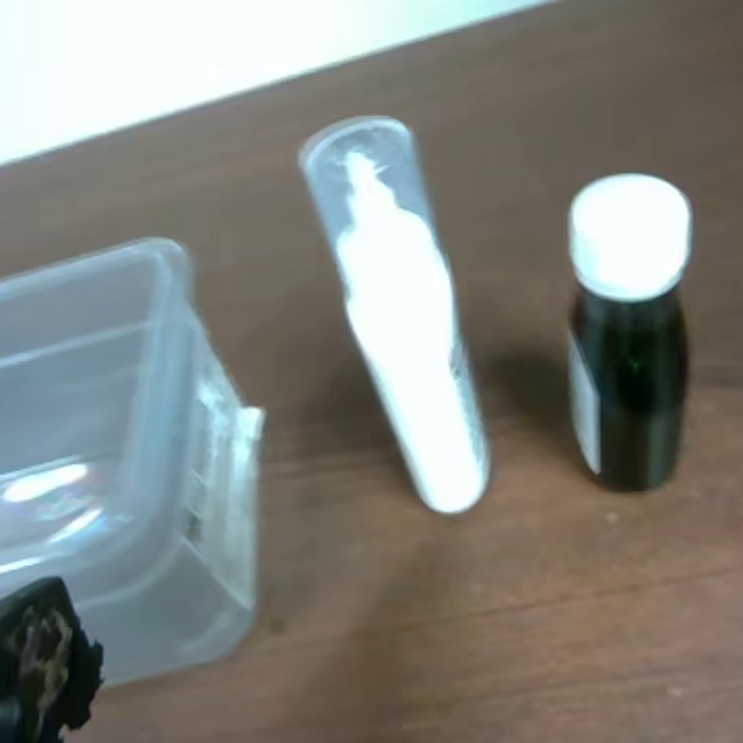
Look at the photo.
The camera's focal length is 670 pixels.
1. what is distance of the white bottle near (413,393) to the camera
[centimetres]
Along the camera's viewing axis, the white bottle near (413,393) is 21.0 centimetres out.
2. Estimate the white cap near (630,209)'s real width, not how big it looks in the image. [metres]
Measured across, the white cap near (630,209) comes to 0.030 metres.
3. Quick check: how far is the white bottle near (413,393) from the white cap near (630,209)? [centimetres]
From the white bottle near (413,393) to the white cap near (630,209) it is 8.2 centimetres.
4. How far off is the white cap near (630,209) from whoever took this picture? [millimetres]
The depth of the white cap near (630,209) is 181 millimetres.
